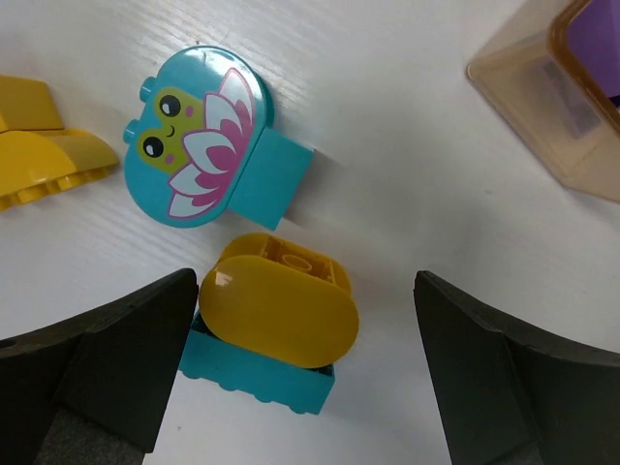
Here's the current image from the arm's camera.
**Question:** If the arm was aimed at the yellow-orange lego at (274, 299) but stopped at the yellow lego at (48, 159), on which side of its target did it miss, right or left?
**Answer:** Left.

**Question:** In a mirrored, selfie-style preview of this shot, which way from the yellow lego at (48, 159) is the yellow-orange lego at (274, 299): right or left?
**Answer:** Left.

